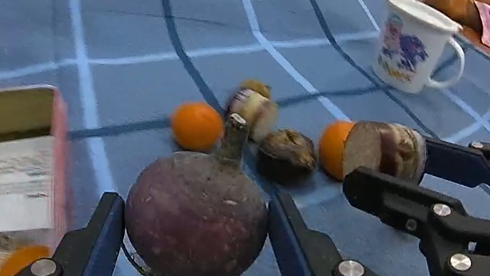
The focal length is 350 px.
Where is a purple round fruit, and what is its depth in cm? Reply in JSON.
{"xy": [195, 218], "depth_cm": 10.1}
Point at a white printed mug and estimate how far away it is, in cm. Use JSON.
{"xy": [415, 37], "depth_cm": 32.3}
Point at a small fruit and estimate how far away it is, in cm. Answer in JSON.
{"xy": [333, 139], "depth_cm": 23.5}
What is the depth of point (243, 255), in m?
0.104
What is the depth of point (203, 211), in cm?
10.2
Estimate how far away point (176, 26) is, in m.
0.392
